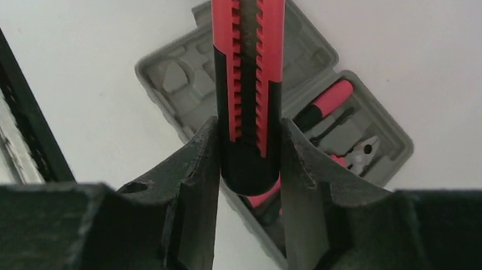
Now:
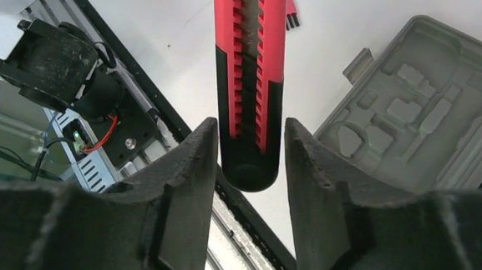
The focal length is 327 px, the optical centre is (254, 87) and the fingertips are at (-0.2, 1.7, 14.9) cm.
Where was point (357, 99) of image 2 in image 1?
[197, 42]
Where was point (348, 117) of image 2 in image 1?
[183, 55]
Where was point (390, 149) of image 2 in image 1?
[210, 96]
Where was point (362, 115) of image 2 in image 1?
[196, 58]
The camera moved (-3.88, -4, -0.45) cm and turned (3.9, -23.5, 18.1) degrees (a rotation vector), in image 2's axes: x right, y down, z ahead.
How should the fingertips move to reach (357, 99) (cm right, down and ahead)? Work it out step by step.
In image 1: (197, 42)
Lens distortion: small
Corrected for the turn = (197, 42) rotated by (-3.9, 23.5, -18.1) degrees = (323, 63)
Disparity in y = 63 - 99 = -36 px
Pixels from centre = 63 - 87 = -24 px
Depth = (focal length * move down - pixels from centre * move ahead) / disparity = (327 * (-4) - (-24) * (-0.45)) / (-36) = (-1308 - 10.8) / (-36) = -1318.8 / (-36) = 36.6 cm
Right of the camera = (x - centre x) * depth / focal length = (357 - 254) * 36.6 / 327 = 11.5 cm
Down from the camera = (y - centre y) * depth / focal length = (99 - 87) * 36.6 / 327 = 1.3 cm
Offset = (right, down, depth) - fingertips = (11.5, 1.3, 36.6) - (-0.2, 1.7, 14.9) = (11.7, -0.4, 21.7) cm
Would closing now pinch that exact spot? no
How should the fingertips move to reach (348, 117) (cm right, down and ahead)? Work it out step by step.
In image 1: (183, 55)
Lens distortion: small
Corrected for the turn = (183, 55) rotated by (-3.9, 23.5, -18.1) degrees = (314, 80)
Disparity in y = 80 - 117 = -37 px
Pixels from centre = 80 - 87 = -7 px
Depth = (focal length * move down - pixels from centre * move ahead) / disparity = (327 * (-4) - (-7) * (-0.45)) / (-37) = (-1308 - 3.15) / (-37) = -1311.15 / (-37) = 35.4 cm
Right of the camera = (x - centre x) * depth / focal length = (348 - 254) * 35.4 / 327 = 10.2 cm
Down from the camera = (y - centre y) * depth / focal length = (117 - 87) * 35.4 / 327 = 3.2 cm
Offset = (right, down, depth) - fingertips = (10.2, 3.2, 35.4) - (-0.2, 1.7, 14.9) = (10.4, 1.5, 20.5) cm
Would closing now pinch that exact spot? no
